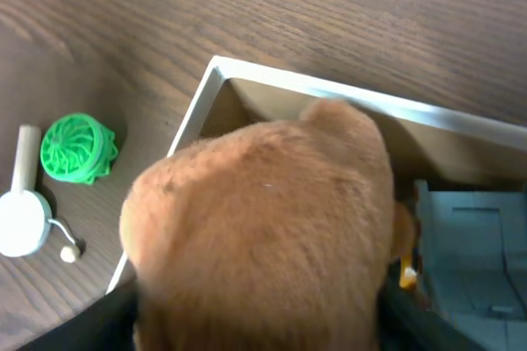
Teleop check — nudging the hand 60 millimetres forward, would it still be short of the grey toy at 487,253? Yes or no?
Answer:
no
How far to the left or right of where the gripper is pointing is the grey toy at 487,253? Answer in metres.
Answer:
right by 0.090 metres
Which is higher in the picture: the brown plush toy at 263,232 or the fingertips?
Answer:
the brown plush toy at 263,232
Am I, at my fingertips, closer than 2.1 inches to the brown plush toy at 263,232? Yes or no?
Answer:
yes
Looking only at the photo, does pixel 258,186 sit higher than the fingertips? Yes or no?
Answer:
yes
